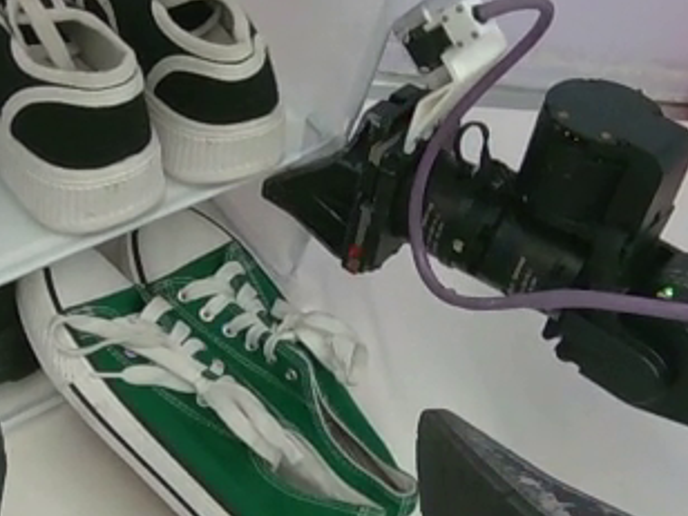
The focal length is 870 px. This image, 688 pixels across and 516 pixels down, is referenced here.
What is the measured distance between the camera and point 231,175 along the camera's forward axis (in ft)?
1.53

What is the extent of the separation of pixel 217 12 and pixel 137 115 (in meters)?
0.09

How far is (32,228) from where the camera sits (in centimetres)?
43.2

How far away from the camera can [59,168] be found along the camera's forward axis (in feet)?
1.35

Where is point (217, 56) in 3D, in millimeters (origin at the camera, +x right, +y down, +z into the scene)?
(-63, -100, 435)

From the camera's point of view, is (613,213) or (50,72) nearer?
(50,72)

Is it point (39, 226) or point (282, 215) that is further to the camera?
point (282, 215)

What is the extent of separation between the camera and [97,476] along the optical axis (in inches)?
20.28

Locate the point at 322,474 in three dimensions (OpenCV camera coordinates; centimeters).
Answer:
(-1.3, 12.4, 49.5)

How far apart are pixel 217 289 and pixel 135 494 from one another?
0.14 meters

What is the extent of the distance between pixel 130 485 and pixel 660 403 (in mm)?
302

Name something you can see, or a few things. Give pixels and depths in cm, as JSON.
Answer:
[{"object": "green sneakers", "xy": [228, 416], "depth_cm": 47.1}]

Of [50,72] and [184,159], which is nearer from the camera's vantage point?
[50,72]

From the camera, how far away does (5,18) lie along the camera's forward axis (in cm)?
43.9

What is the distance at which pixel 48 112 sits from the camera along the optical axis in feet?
1.32

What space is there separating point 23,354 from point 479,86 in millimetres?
300

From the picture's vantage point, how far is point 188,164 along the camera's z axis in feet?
1.51

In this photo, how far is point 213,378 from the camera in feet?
1.62
